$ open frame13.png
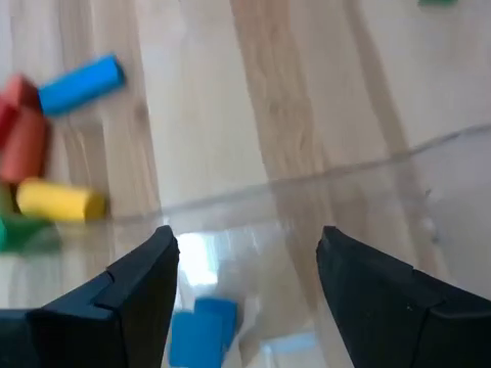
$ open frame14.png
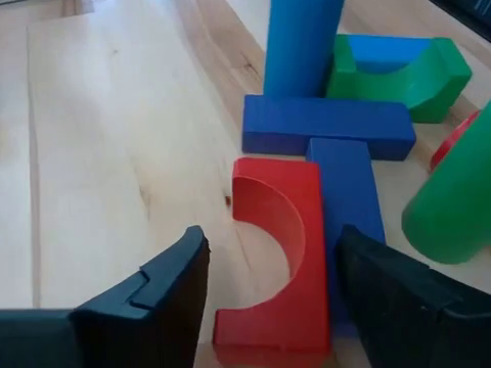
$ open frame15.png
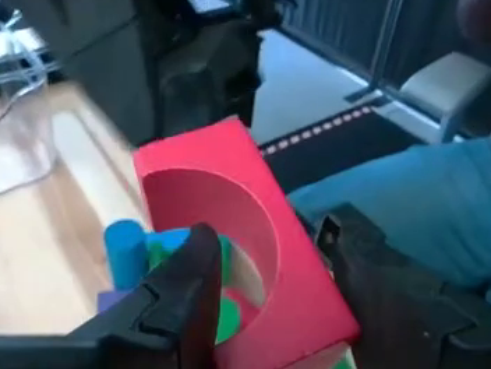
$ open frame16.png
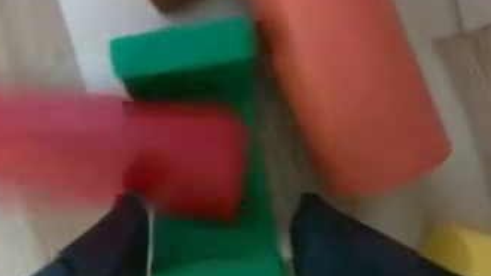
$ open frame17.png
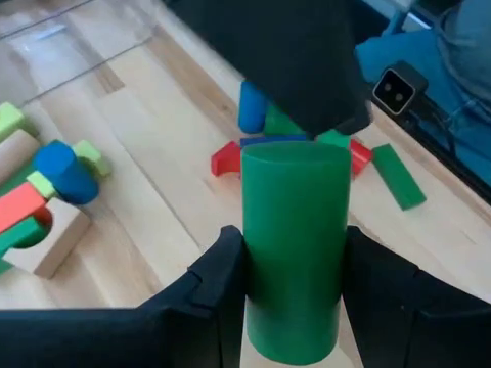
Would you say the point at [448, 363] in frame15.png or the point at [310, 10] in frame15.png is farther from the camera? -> The point at [310, 10] in frame15.png, it's more distant.
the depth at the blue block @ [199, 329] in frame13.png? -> Its depth is about 193 millimetres.
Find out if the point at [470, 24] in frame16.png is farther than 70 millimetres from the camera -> yes
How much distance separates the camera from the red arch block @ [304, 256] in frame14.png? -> Approximately 88 millimetres.
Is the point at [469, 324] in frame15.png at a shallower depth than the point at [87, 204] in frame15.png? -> yes
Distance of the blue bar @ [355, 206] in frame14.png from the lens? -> 108 millimetres, roughly.
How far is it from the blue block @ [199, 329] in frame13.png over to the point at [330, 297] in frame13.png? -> Close to 122 millimetres.
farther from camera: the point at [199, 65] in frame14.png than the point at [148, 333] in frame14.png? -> yes
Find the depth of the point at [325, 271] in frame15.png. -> Its depth is about 92 millimetres.
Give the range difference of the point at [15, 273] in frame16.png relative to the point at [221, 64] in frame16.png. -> Around 28 millimetres deeper.
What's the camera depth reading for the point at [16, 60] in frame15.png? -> Its depth is about 528 millimetres.
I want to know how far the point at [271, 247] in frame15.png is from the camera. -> About 101 millimetres from the camera.
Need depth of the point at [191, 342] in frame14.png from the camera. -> Looks like 82 millimetres.
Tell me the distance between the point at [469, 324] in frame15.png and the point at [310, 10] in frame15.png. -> approx 2567 millimetres
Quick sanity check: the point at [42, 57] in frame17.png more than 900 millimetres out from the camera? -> no
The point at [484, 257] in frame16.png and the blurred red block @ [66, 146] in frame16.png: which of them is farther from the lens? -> My answer is the point at [484, 257] in frame16.png.
